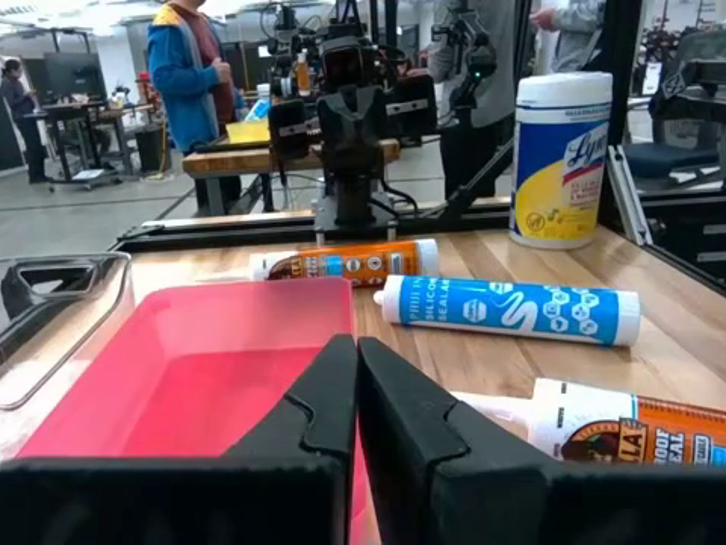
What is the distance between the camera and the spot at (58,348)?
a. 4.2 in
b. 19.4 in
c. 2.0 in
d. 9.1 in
b.
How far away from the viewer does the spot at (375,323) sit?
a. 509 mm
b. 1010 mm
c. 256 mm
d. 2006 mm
a.
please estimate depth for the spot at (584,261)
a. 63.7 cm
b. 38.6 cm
a.
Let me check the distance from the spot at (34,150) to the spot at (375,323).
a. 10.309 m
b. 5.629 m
b.
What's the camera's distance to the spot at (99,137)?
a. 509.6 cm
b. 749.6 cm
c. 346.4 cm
a.
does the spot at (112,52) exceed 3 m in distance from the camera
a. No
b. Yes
b.
